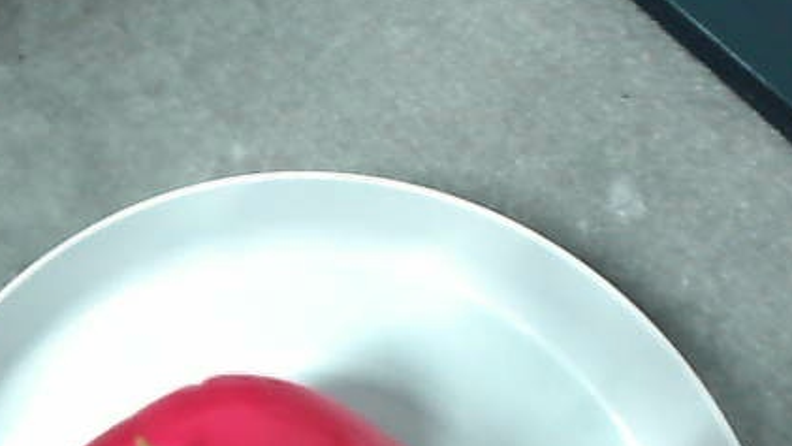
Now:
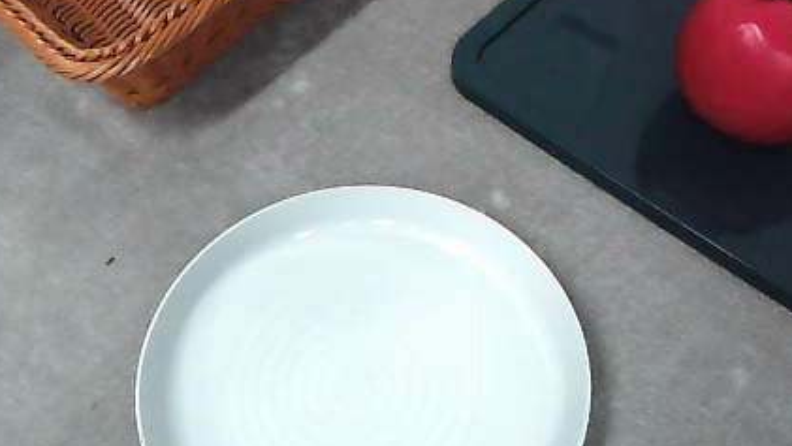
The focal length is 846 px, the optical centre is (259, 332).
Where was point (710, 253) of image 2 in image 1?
out of view
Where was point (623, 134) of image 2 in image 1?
out of view
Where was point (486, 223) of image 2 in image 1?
[594, 282]
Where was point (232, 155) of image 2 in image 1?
[89, 52]
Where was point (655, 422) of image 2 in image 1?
out of view
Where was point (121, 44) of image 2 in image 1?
out of view
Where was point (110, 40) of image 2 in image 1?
out of view
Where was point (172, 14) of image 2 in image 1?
out of view
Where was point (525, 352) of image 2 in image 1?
out of view
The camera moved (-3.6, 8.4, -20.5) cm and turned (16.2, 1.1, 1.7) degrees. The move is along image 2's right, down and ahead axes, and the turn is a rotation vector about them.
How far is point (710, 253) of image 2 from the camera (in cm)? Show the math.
Match in image 1: out of view, so can't triangulate
Depth by eye ≈ 36.1 cm
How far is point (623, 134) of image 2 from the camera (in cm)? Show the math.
Match in image 1: out of view, so can't triangulate
Depth by eye ≈ 39.3 cm
